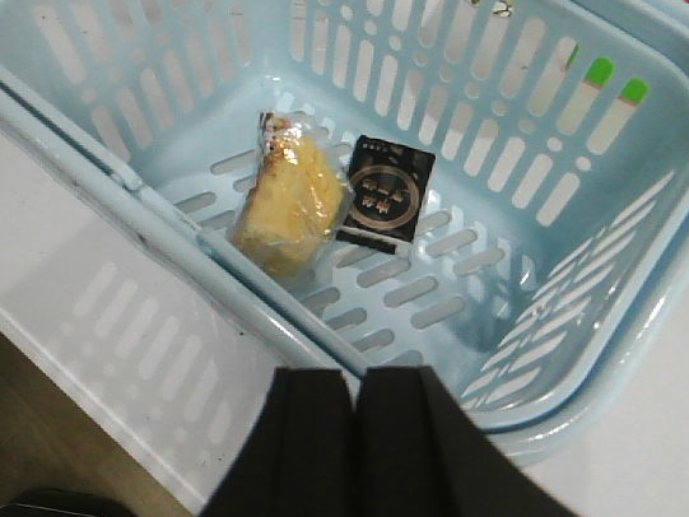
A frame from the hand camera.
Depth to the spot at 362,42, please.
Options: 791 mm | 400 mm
400 mm

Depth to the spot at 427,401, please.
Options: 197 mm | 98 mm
98 mm

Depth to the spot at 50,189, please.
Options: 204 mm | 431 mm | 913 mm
431 mm

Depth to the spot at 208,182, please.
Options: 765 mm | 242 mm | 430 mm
430 mm

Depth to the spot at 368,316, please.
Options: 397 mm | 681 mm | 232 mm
397 mm

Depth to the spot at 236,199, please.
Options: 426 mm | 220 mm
426 mm

